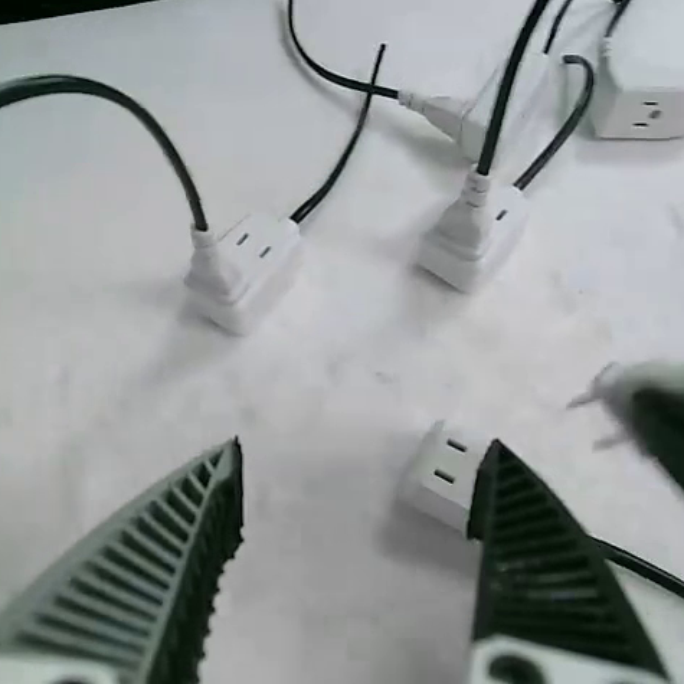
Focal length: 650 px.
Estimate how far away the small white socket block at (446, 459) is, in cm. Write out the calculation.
Real size ≈ 3.0 cm
Opposite edges: (431, 515), (456, 427)
Size in the image = √((456 - 431)² + (515 - 427)²) = 91 px
Depth = focal length × real size / size in the image = 650 × 3.0 / 91 = 21.4 cm
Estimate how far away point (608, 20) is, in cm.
36.5
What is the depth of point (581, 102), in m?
0.32
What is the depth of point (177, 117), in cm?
33.7
